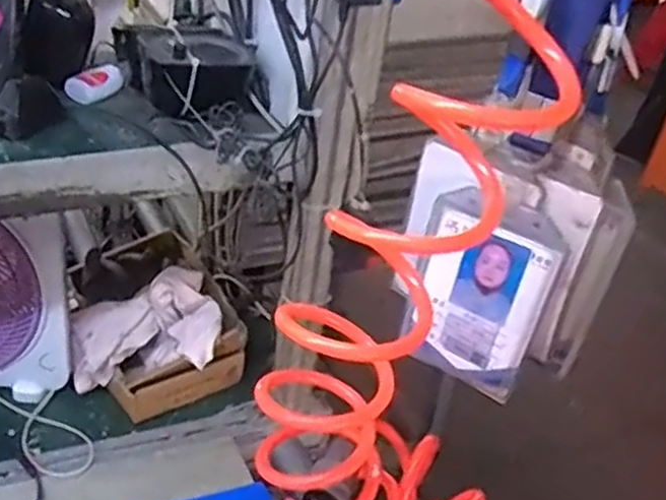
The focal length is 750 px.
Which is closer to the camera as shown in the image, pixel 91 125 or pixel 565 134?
pixel 565 134

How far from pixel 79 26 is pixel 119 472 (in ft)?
1.73

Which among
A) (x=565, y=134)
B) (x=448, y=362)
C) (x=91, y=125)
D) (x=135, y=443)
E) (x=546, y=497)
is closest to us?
(x=565, y=134)

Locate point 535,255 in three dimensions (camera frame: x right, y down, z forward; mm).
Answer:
(105, 5, 432)

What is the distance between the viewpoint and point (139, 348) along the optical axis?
3.200ft

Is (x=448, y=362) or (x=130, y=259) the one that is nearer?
(x=448, y=362)

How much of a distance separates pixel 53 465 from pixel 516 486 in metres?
1.89

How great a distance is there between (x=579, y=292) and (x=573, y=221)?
4.6 centimetres

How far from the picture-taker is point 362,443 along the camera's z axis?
43.0 cm

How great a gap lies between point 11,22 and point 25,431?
1.670 ft

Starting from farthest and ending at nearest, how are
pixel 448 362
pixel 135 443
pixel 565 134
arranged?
1. pixel 135 443
2. pixel 448 362
3. pixel 565 134

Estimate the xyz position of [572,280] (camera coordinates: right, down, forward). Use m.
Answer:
(0.124, 0.018, 0.433)

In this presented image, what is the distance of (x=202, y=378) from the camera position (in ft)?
3.30

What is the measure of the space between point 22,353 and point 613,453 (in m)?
1.98

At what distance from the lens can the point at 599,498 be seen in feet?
7.80

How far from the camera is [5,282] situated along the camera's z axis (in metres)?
0.95

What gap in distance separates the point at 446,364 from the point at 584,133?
0.15m

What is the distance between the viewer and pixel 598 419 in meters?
2.56

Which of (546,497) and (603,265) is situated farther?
(546,497)

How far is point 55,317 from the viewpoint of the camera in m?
0.94

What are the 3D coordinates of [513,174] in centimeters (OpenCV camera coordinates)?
(9.3, -3.9, 43.4)

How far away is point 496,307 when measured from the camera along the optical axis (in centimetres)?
45.3

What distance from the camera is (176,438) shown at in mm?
967
